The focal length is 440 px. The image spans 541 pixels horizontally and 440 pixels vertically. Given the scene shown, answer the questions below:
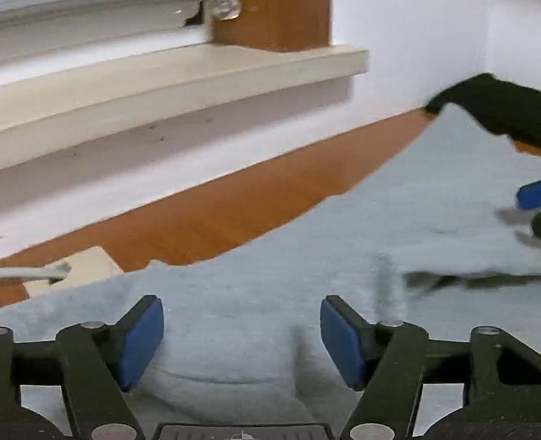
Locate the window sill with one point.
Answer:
(114, 102)

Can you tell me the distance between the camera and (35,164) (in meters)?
0.287

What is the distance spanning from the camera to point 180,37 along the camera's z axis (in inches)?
17.08

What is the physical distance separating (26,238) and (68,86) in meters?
0.123

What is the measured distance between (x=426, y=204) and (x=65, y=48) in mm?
350

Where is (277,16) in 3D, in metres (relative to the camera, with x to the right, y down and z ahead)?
(0.009, -0.195, 0.389)

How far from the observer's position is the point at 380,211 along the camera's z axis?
338mm

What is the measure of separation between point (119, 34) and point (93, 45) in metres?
0.030

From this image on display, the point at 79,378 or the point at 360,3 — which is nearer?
the point at 79,378

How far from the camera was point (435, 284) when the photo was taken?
10.40 inches

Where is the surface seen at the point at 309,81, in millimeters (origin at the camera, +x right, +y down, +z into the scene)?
(39, -133, 407)

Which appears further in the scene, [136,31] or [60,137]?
[136,31]

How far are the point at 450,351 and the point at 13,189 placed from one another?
302 mm

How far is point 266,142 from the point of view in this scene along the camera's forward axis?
0.451 m

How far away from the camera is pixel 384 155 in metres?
0.478

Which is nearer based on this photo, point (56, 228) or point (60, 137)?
point (60, 137)

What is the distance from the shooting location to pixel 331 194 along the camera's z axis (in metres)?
0.398

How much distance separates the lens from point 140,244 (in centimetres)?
32.1
